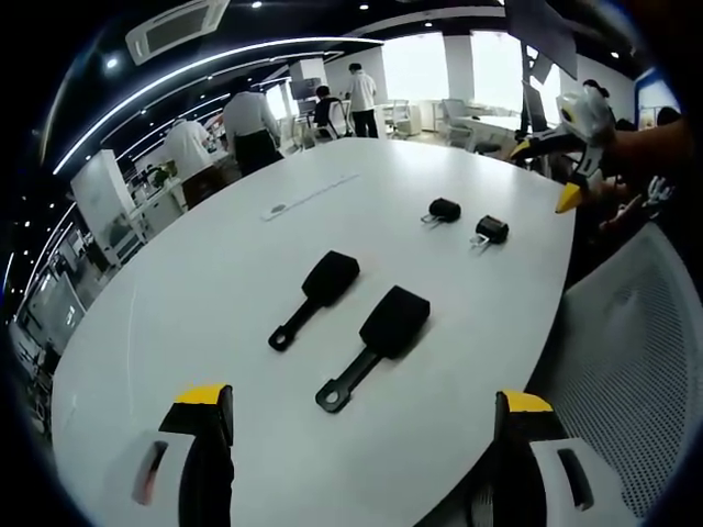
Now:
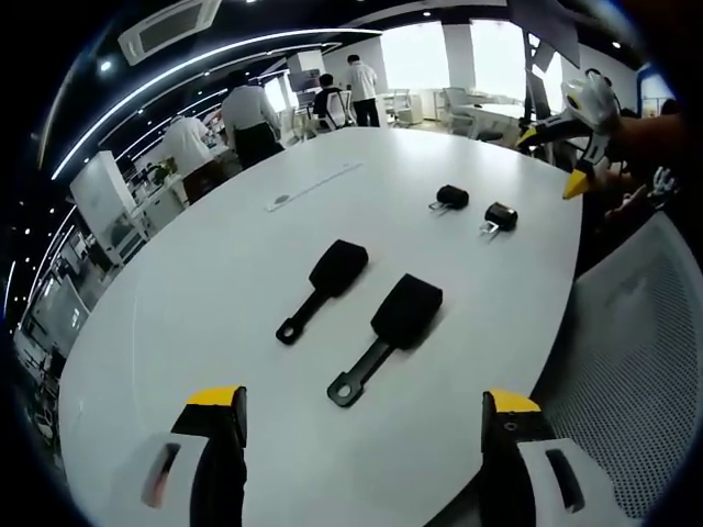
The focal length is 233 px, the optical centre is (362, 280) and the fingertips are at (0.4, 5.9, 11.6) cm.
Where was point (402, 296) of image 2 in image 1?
[390, 308]
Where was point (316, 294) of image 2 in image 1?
[308, 303]
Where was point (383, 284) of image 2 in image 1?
[373, 295]
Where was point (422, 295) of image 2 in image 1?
[409, 307]
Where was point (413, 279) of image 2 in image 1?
[401, 291]
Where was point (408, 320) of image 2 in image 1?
[396, 331]
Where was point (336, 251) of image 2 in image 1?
[328, 262]
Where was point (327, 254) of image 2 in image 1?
[320, 264]
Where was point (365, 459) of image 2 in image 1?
[352, 464]
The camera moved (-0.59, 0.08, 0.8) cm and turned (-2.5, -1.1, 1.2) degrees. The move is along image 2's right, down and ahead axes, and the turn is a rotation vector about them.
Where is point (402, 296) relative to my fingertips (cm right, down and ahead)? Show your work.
In image 1: (390, 308)
Lens distortion: small
Corrected for the turn = (390, 308) rotated by (2.5, 1.1, -1.2) degrees = (395, 297)
Disparity in x = 395 - 402 = -7 px, too small to triangulate
Depth by eye ≈ 24.8 cm
Right of the camera = (x - centre x) * depth / focal length = (402 - 362) * 24.8 / 233 = 4.3 cm
Down from the camera = (y - centre y) * depth / focal length = (296 - 280) * 24.8 / 233 = 1.7 cm
From the fingertips = (right, down, depth) - fingertips = (4.3, 1.7, 24.8) - (0.4, 5.9, 11.6) = (3.9, -4.2, 13.2) cm
Between the fingers? no
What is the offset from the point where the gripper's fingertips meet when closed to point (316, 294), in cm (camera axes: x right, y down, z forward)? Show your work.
In image 1: (308, 303)
Lens distortion: small
Corrected for the turn = (308, 303) rotated by (2.5, 1.1, -1.2) degrees = (313, 294)
Disparity in x = 313 - 316 = -3 px, too small to triangulate
Depth by eye ≈ 29.5 cm
Right of the camera = (x - centre x) * depth / focal length = (316 - 362) * 29.5 / 233 = -5.8 cm
Down from the camera = (y - centre y) * depth / focal length = (294 - 280) * 29.5 / 233 = 1.8 cm
From the fingertips = (right, down, depth) - fingertips = (-5.8, 1.8, 29.5) - (0.4, 5.9, 11.6) = (-6.2, -4.1, 17.9) cm
Between the fingers? no
